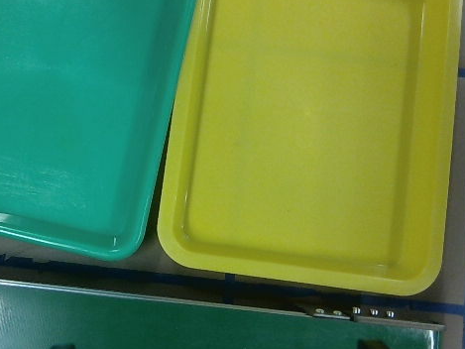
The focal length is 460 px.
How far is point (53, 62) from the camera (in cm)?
45.1
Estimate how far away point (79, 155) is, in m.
0.444
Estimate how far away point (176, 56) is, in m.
0.425
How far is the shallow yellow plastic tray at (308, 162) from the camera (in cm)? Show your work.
True size ≈ 25.6 cm
Opposite edges: (177, 95), (451, 127)
Size in the image = sqrt((451 - 177)^2 + (127 - 95)^2) = 276 px
Depth = focal length * true size / size in the image = 460 * 25.6 / 276 = 42.7 cm
